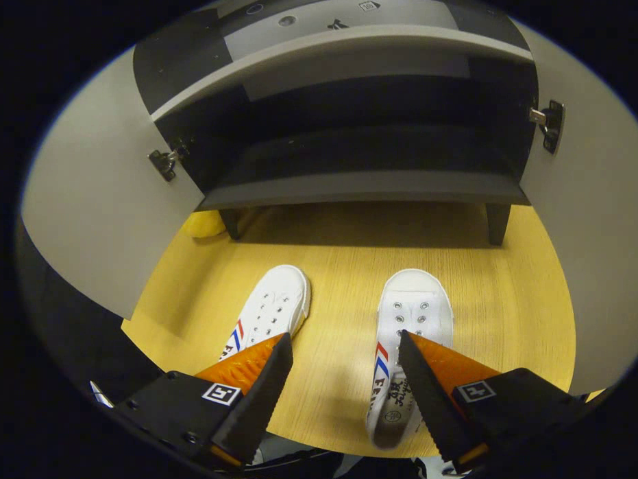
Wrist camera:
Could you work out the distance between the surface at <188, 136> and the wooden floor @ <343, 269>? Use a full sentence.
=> The distance from the surface at <188, 136> to the wooden floor @ <343, 269> is 333 mm.
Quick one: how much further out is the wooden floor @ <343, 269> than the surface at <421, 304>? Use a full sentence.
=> Relative to the camera, the wooden floor @ <343, 269> is deeper than the surface at <421, 304> by 105 mm.
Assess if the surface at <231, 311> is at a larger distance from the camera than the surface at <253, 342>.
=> yes
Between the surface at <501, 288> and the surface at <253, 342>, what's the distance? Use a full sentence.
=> The distance of the surface at <501, 288> from the surface at <253, 342> is about 316 mm.
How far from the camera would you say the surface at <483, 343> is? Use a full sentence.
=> From the viewpoint of this photo, the surface at <483, 343> is 168 mm away.
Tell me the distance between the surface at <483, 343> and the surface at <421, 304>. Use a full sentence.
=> The distance of the surface at <483, 343> from the surface at <421, 304> is about 103 mm.
